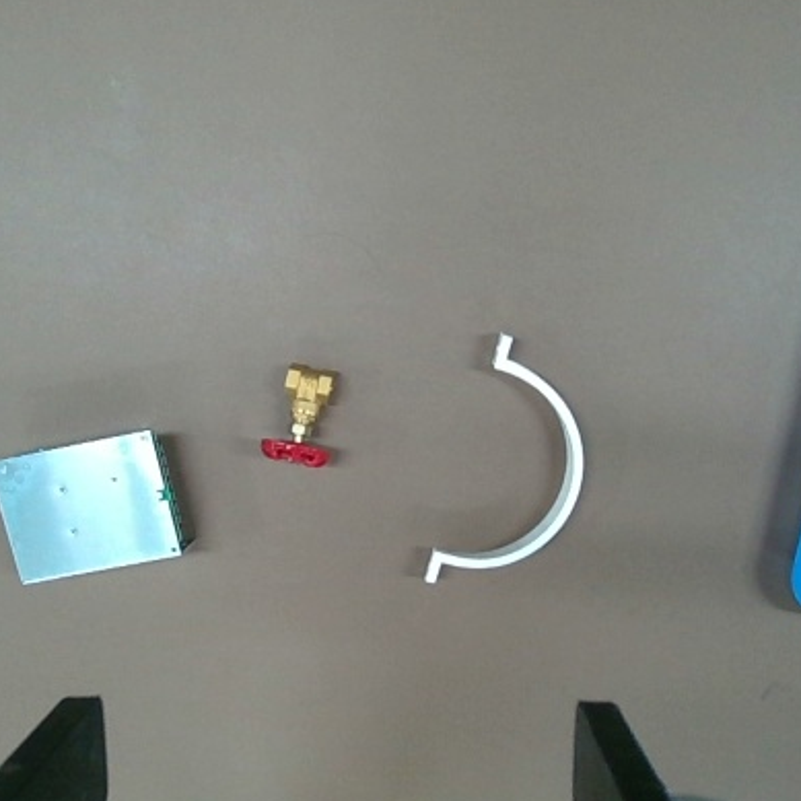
Q: Would tapping the grey metal box located at (87, 507) from the right move it closer to the middle of the image?
A) no
B) yes
A: A
Q: If the camera pans left, will the grey metal box located at (87, 507) drift toward the middle of the frame?
A) no
B) yes
A: B
